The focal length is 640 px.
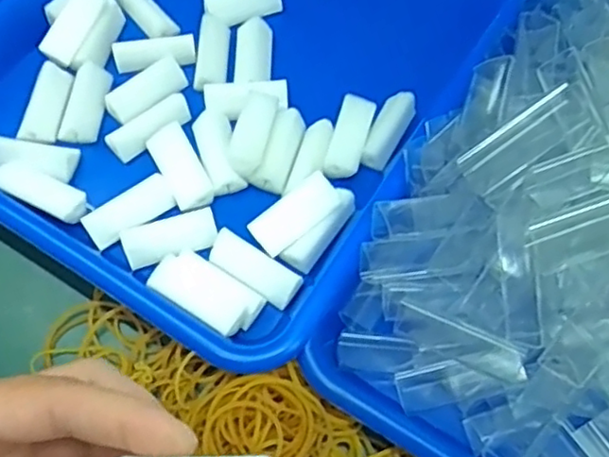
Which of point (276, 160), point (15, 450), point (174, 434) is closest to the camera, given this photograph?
point (174, 434)

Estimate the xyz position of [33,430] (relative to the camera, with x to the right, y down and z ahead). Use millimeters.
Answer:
(-79, 59, 185)

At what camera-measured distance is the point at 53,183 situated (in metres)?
0.32

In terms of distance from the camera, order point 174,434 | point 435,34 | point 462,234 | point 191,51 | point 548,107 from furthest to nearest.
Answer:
point 435,34 > point 191,51 > point 462,234 > point 548,107 > point 174,434

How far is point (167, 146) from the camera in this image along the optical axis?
0.33 m

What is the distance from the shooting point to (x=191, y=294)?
0.29 m

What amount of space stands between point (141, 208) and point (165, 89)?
75 millimetres

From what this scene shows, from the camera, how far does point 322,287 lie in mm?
294

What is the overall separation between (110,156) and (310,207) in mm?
115

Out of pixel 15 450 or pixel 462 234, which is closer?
pixel 15 450

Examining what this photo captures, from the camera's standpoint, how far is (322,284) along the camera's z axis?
29.5cm

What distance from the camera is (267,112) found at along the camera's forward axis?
33.8cm

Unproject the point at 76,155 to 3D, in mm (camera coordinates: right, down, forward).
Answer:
(-120, -38, 335)

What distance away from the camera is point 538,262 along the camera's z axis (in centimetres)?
28.3

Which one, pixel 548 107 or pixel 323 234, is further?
pixel 323 234

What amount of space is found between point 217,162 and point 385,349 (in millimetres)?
126

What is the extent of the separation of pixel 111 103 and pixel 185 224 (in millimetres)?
86

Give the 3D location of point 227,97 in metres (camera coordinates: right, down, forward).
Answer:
(-0.042, -0.071, 0.345)

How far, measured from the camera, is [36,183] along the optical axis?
1.046 ft

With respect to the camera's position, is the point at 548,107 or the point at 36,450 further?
the point at 548,107

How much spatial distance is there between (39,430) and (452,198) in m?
0.20

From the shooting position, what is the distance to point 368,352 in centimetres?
29.4

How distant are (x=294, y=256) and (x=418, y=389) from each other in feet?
0.28
